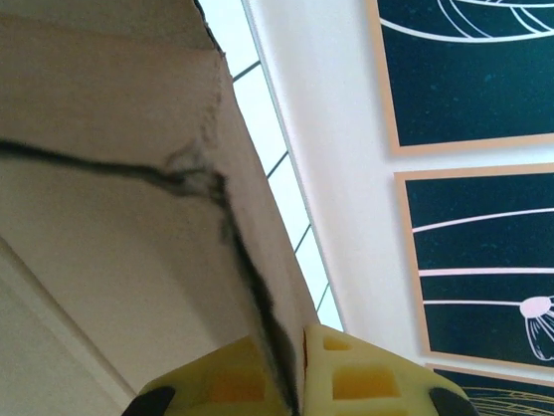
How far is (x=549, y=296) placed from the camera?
0.459 m

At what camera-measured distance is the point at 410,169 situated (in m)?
0.433

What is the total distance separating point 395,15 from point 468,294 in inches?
13.95

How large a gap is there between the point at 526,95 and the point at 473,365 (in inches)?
16.29

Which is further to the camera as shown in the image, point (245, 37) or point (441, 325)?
point (441, 325)

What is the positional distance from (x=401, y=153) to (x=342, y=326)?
0.285m

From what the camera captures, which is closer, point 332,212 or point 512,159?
point 512,159

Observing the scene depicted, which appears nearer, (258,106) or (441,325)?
(258,106)

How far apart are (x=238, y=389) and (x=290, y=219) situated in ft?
1.197

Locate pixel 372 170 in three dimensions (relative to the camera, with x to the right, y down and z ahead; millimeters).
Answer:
(110, -43, 451)

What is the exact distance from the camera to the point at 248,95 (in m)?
0.364

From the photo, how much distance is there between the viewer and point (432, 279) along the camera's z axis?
20.16 inches

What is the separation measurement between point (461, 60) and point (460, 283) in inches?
11.13

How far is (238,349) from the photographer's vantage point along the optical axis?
0.257ft

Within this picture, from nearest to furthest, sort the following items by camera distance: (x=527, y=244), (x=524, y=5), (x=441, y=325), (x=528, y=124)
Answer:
1. (x=524, y=5)
2. (x=528, y=124)
3. (x=527, y=244)
4. (x=441, y=325)

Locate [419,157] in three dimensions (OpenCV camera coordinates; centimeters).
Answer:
(15.5, -5.5, 42.2)

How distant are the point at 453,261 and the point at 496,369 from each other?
0.214 metres

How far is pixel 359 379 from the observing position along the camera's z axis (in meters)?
0.072

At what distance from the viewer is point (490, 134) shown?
379 millimetres

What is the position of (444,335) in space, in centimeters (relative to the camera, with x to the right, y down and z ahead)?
(24.3, 18.6, 56.5)

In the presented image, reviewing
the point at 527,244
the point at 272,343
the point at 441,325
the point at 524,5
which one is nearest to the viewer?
the point at 272,343

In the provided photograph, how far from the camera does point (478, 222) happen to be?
0.439 meters

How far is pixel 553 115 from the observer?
13.71 inches
